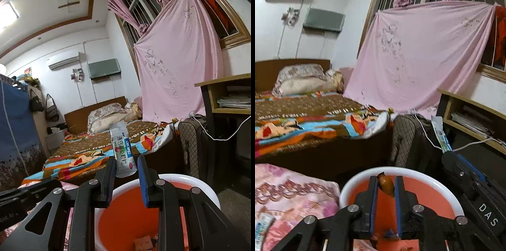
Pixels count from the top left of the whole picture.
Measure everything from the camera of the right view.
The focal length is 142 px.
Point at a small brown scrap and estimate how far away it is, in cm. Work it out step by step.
Pixel: (386, 186)
Opposite edges: (384, 174), (388, 195)
Size in pixels = sqrt((388 - 384)**2 + (195 - 174)**2) = 21 px
Real size ~ 1.9 cm
Depth = focal length * real size / size in pixels = 142 * 1.9 / 21 = 12.8 cm
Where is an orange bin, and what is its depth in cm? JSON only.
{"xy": [401, 171], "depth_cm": 39.0}
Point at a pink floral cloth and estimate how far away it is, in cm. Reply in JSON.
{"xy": [272, 195], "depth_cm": 16.0}
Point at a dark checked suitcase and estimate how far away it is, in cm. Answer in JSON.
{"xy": [408, 142], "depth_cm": 81.2}
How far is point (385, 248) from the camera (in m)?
0.40
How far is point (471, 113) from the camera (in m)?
0.64
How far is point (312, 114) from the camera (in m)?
0.92
